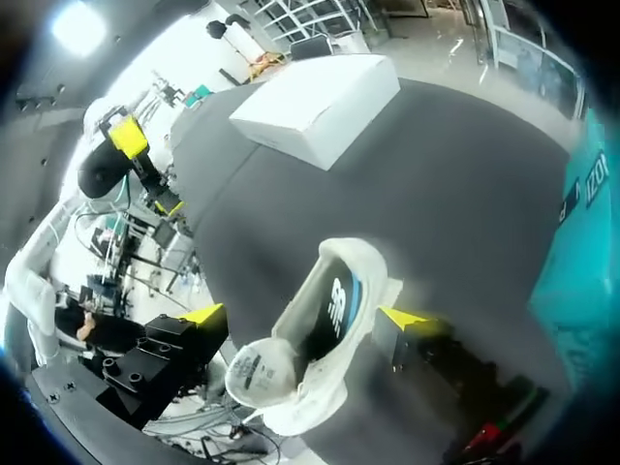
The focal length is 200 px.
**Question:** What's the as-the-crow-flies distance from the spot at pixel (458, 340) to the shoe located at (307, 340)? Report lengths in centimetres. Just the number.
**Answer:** 18.3

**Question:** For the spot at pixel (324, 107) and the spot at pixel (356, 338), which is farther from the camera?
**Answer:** spot at pixel (324, 107)

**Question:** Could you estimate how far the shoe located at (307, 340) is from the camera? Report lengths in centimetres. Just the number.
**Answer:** 18.3

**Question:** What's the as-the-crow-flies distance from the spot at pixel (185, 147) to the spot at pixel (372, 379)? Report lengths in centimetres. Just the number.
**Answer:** 146.1

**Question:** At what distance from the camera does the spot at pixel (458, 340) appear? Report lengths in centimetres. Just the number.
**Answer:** 16.7

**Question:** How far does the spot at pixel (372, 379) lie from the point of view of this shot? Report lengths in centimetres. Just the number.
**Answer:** 20.2

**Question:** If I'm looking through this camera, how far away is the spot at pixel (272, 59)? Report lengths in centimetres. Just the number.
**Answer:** 346.7

